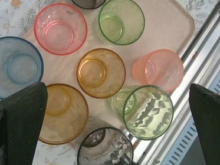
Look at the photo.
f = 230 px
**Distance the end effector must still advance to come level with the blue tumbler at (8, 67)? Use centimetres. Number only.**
17.6

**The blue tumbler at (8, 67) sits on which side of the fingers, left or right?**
left

